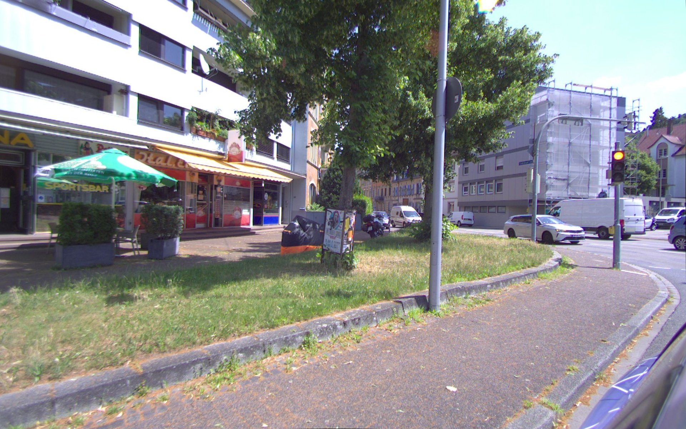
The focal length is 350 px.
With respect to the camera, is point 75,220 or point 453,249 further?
point 453,249

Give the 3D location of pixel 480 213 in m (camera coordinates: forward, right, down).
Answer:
(46.31, 18.58, 0.40)

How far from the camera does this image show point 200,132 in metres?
16.4

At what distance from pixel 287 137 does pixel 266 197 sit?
4.88m

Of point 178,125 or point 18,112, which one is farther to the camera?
point 178,125

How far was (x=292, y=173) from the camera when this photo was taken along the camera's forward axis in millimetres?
23155

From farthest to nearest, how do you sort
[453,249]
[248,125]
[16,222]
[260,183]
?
1. [260,183]
2. [16,222]
3. [453,249]
4. [248,125]

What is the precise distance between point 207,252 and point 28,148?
6.65 meters

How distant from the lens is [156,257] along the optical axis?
30.0ft

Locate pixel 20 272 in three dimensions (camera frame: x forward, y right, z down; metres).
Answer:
(6.99, -6.27, 1.18)

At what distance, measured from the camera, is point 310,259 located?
7.72 metres

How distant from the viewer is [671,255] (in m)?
12.9

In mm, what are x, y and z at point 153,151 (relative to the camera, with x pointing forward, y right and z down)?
(14164, -7392, -2269)

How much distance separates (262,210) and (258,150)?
437 centimetres

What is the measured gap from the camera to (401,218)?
120ft

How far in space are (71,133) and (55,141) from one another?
1.03 metres

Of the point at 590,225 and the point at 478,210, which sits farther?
the point at 478,210

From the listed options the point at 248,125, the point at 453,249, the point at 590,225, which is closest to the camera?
the point at 248,125

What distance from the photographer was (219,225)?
58.9 ft

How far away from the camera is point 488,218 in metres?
44.8

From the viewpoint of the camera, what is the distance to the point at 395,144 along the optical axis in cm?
1278

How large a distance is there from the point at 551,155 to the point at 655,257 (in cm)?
2952

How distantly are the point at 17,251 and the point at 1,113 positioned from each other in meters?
3.66
